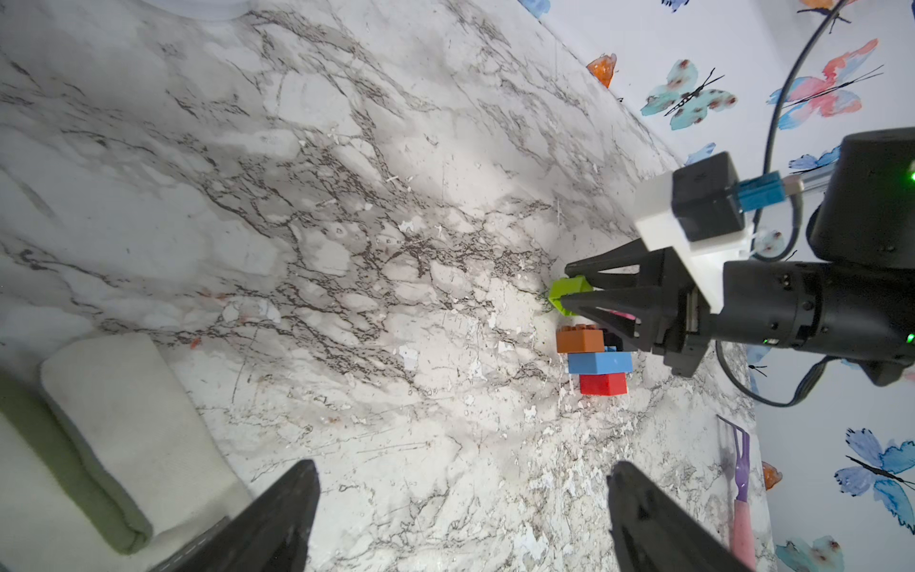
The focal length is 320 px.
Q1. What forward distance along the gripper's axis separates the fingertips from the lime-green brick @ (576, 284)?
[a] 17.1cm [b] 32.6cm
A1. [a] 17.1cm

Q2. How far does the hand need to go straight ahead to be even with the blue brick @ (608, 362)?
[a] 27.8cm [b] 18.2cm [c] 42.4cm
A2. [b] 18.2cm

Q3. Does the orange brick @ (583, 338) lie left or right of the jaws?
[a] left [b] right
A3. [b] right

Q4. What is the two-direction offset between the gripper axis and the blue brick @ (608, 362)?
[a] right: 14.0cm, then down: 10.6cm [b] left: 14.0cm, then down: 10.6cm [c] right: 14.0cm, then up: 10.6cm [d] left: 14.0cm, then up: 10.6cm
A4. [a] right: 14.0cm, then down: 10.6cm

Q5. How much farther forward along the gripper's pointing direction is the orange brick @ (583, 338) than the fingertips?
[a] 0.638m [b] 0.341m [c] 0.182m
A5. [c] 0.182m

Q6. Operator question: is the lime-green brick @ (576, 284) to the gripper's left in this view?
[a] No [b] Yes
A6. [a] No

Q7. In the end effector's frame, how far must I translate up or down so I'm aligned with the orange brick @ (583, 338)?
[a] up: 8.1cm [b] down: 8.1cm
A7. [b] down: 8.1cm

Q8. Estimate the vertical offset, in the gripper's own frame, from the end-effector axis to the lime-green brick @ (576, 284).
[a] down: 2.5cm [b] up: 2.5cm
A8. [a] down: 2.5cm

